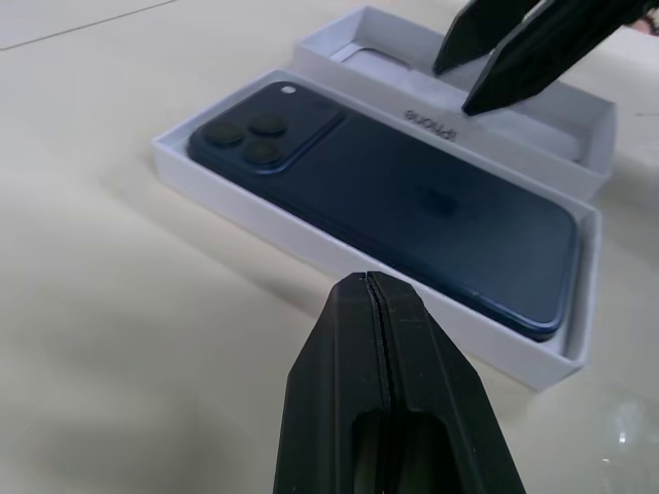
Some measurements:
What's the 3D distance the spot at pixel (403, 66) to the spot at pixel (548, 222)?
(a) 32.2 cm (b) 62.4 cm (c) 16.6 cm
c
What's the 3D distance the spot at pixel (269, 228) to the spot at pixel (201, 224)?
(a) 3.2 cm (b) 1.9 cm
a
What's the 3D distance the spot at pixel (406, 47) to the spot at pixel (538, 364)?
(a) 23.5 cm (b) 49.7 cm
a
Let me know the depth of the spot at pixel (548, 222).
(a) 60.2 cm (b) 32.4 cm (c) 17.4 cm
c
